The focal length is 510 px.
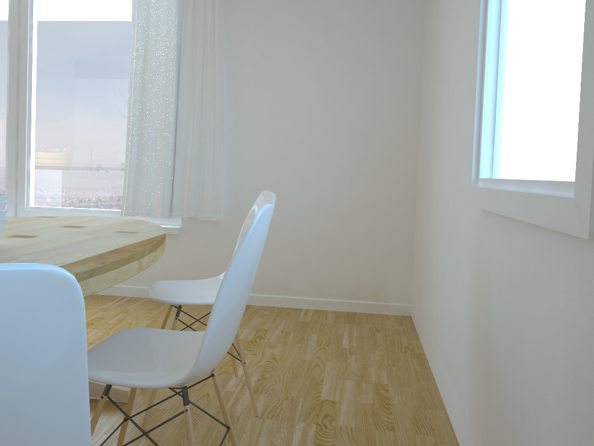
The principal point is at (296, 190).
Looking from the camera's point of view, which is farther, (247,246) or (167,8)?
(167,8)

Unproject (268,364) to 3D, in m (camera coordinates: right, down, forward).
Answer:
(-0.14, 0.89, 2.62)

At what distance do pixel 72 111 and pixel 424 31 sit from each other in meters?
2.70

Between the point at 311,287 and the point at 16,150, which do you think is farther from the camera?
the point at 16,150

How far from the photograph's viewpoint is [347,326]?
3323 millimetres

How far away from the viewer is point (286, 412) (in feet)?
6.92

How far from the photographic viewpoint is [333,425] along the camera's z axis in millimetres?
2020

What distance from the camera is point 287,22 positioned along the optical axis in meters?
3.67

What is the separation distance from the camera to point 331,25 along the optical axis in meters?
3.64

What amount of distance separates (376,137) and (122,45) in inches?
80.7

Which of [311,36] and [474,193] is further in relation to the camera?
[311,36]

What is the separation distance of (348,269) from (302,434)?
1805 mm

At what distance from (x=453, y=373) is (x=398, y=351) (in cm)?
85

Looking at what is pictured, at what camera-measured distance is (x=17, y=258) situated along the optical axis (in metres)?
1.40

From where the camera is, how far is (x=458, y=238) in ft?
6.84

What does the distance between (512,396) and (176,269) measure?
2.90 m

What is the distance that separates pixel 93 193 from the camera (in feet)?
13.1

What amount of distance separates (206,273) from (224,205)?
0.52 meters

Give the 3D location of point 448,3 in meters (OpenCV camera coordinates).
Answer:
(0.76, -0.94, 2.60)

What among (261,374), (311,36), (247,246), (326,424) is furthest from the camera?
(311,36)

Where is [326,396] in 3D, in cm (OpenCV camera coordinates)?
(13, 91, 228)

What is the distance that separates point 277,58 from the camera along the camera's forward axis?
3688mm

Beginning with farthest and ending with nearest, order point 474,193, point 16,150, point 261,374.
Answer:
1. point 16,150
2. point 261,374
3. point 474,193
